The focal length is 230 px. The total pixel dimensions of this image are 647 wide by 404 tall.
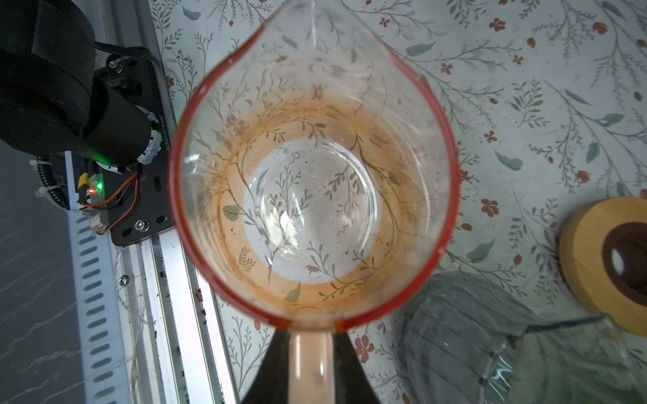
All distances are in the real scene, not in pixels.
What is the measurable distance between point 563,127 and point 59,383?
529mm

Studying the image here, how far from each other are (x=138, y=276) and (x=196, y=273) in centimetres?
5.4

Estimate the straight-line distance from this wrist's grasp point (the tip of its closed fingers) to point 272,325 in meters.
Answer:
0.02

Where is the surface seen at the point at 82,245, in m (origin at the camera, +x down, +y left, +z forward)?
(0.046, 0.233, 0.230)

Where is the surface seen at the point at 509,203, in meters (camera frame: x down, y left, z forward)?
(0.006, -0.188, 0.215)

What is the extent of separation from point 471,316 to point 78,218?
1.178 feet

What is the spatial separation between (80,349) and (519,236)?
1.369 ft

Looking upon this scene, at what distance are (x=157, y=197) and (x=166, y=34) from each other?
0.642 ft

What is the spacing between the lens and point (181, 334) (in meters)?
0.21

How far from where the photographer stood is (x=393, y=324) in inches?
7.77

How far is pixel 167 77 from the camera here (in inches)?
10.48

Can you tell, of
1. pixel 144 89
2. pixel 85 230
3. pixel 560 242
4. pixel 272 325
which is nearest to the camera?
pixel 272 325

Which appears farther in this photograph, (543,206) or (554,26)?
(554,26)

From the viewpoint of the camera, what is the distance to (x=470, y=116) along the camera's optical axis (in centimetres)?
23.5

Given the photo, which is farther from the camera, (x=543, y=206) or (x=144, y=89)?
(x=144, y=89)

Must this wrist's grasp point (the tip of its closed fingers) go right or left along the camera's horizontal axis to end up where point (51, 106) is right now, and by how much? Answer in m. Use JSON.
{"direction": "left", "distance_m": 0.155}

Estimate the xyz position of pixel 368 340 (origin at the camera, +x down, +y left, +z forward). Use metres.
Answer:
(0.118, -0.050, 0.198)

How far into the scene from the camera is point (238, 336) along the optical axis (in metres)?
0.21

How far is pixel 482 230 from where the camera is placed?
212 mm

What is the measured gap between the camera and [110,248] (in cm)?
22.7

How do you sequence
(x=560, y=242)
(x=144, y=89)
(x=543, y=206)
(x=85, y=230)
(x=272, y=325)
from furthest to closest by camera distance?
1. (x=144, y=89)
2. (x=85, y=230)
3. (x=543, y=206)
4. (x=560, y=242)
5. (x=272, y=325)

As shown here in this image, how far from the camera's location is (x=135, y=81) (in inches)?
10.21

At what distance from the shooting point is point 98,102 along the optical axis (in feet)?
0.61

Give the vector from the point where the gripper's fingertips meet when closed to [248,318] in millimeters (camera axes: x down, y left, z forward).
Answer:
(55, 58, 115)

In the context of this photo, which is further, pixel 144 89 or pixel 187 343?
pixel 144 89

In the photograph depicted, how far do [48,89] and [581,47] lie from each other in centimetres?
46.3

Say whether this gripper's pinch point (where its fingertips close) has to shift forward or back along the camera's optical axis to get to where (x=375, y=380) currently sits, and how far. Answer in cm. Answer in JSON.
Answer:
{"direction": "back", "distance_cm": 3.3}
